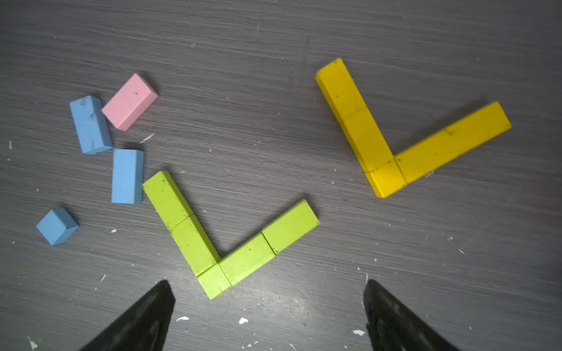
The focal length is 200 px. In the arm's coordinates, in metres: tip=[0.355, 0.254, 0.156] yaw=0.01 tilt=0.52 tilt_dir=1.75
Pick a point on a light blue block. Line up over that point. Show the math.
Light blue block: at (90, 122)
Spot straight below the gripper: (284, 231)
Offset right in the picture ≈ -0.234 m
Offset up in the picture ≈ 0.117 m
Picture right, in the arm's axes = (cos(yaw), sin(yaw)) = (cos(0.01), sin(0.01)) = (1.000, 0.010)
Picture up, in the arm's axes = (-sin(yaw), cos(yaw)) = (-0.010, 1.000)
Move = offset right * picture right + offset up * picture up = -0.234 * (1.000, 0.010) + 0.117 * (-0.010, 1.000) = (-0.235, 0.115) m
Target = tip + move = (0.355, 0.254) + (-0.235, 0.115) = (0.120, 0.369) m
Length of the move = sqrt((-0.235)^2 + 0.115^2) = 0.262 m
Lined up before the move (within 0.02 m)? 0.262 >= 0.02, so no
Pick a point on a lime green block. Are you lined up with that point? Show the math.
Lime green block: at (297, 221)
Spot straight below the gripper: (284, 231)
Offset right in the picture ≈ 0.014 m
Offset up in the picture ≈ 0.011 m
Picture right, in the arm's axes = (cos(yaw), sin(yaw)) = (cos(0.01), sin(0.01)) = (1.000, 0.010)
Picture up, in the arm's axes = (-sin(yaw), cos(yaw)) = (-0.010, 1.000)
Move = offset right * picture right + offset up * picture up = 0.014 * (1.000, 0.010) + 0.011 * (-0.010, 1.000) = (0.014, 0.011) m
Target = tip + move = (0.355, 0.254) + (0.014, 0.011) = (0.369, 0.265) m
Length of the move = sqrt(0.014^2 + 0.011^2) = 0.018 m
Lined up (within 0.02 m)? 0.018 < 0.02, so yes
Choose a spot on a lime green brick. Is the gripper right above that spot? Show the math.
Lime green brick: at (254, 254)
Spot straight below the gripper: (284, 231)
Offset right in the picture ≈ -0.033 m
Offset up in the picture ≈ -0.025 m
Picture right, in the arm's axes = (cos(yaw), sin(yaw)) = (cos(0.01), sin(0.01)) = (1.000, 0.010)
Picture up, in the arm's axes = (-sin(yaw), cos(yaw)) = (-0.010, 1.000)
Move = offset right * picture right + offset up * picture up = -0.033 * (1.000, 0.010) + (-0.025) * (-0.010, 1.000) = (-0.033, -0.025) m
Target = tip + move = (0.355, 0.254) + (-0.033, -0.025) = (0.322, 0.229) m
Length of the move = sqrt((-0.033)^2 + (-0.025)^2) = 0.041 m
Lined up (within 0.02 m)? 0.041 >= 0.02, so no
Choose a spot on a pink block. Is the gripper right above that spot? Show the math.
Pink block: at (135, 95)
Spot straight below the gripper: (284, 231)
Offset right in the picture ≈ -0.178 m
Offset up in the picture ≈ 0.146 m
Picture right, in the arm's axes = (cos(yaw), sin(yaw)) = (cos(0.01), sin(0.01)) = (1.000, 0.010)
Picture up, in the arm's axes = (-sin(yaw), cos(yaw)) = (-0.010, 1.000)
Move = offset right * picture right + offset up * picture up = -0.178 * (1.000, 0.010) + 0.146 * (-0.010, 1.000) = (-0.179, 0.144) m
Target = tip + move = (0.355, 0.254) + (-0.179, 0.144) = (0.176, 0.398) m
Length of the move = sqrt((-0.179)^2 + 0.144^2) = 0.230 m
Lined up (within 0.02 m)? 0.230 >= 0.02, so no
